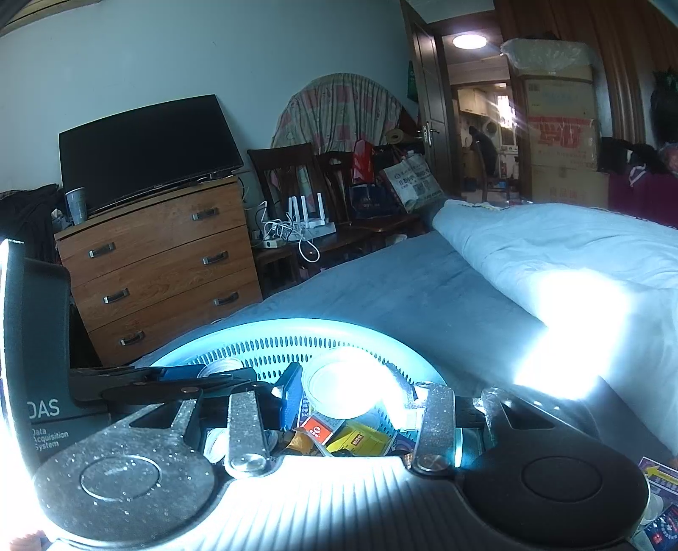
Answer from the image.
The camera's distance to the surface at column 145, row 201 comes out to 1.05 m.
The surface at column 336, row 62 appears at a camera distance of 1.85 m.
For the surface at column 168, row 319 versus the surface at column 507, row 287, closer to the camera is the surface at column 507, row 287.
